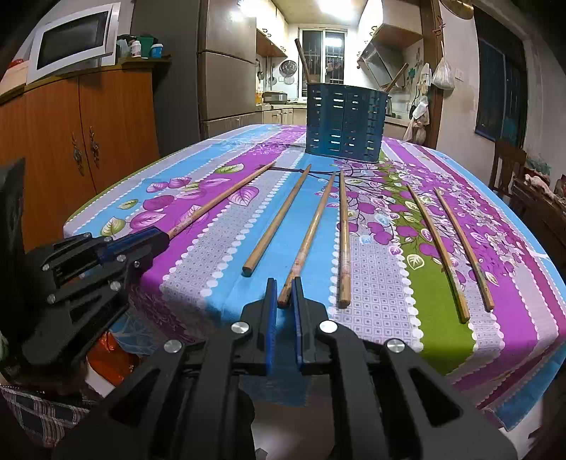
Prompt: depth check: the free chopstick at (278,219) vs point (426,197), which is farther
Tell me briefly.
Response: That would be point (426,197).

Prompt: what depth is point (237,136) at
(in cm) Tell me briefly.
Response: Its depth is about 57.3 centimeters.

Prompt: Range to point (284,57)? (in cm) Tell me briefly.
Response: The camera is 264.9 centimeters from point (284,57).

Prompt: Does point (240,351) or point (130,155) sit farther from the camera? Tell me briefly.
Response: Point (130,155), it's more distant.

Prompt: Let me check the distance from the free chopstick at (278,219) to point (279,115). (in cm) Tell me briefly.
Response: roughly 235.2 centimeters

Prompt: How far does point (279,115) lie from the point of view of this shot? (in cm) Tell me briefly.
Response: Around 215.3 centimeters.

